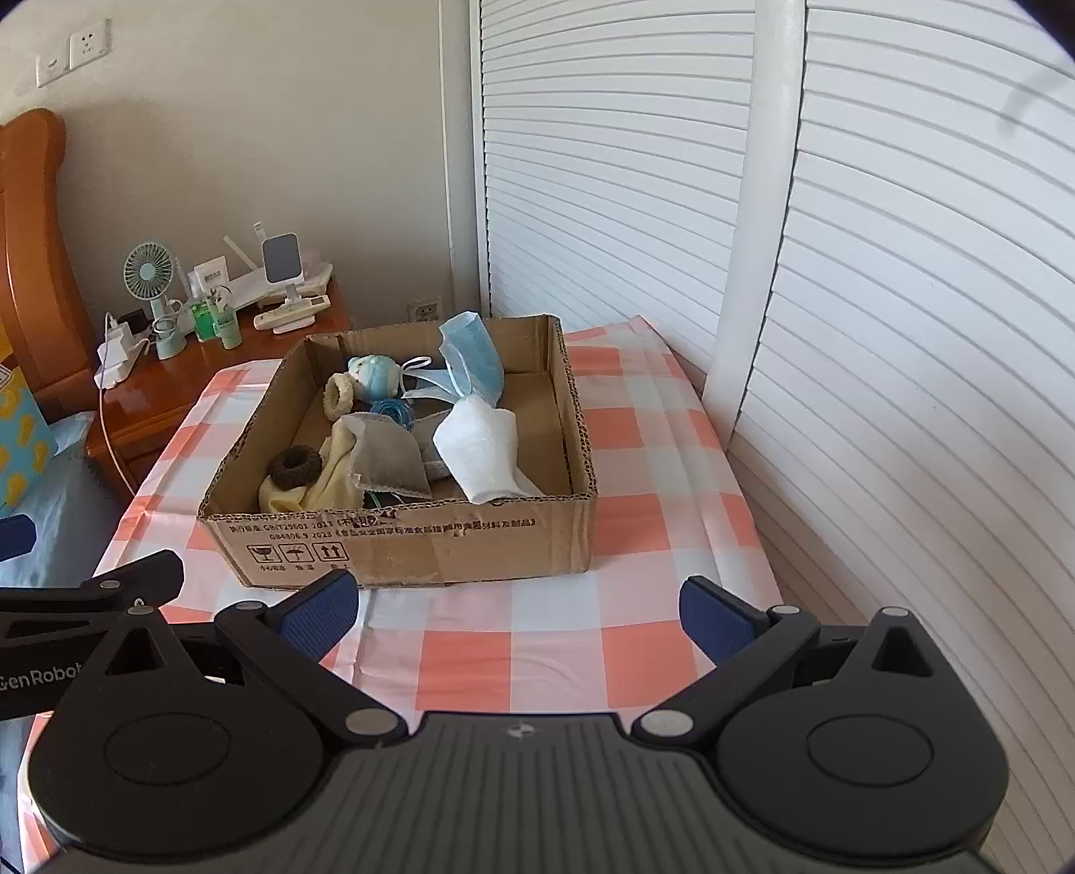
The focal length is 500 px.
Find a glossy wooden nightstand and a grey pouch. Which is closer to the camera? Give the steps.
Glossy wooden nightstand: pixel (147, 408), depth ≈ 61.4 cm
Grey pouch: pixel (386, 459), depth ≈ 35.7 cm
Comparison: 35.7 < 61.4
Answer: grey pouch
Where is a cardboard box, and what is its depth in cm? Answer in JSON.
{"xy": [445, 538], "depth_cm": 29.2}
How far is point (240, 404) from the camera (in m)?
0.501
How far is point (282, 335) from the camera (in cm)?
74.7
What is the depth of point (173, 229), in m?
0.754
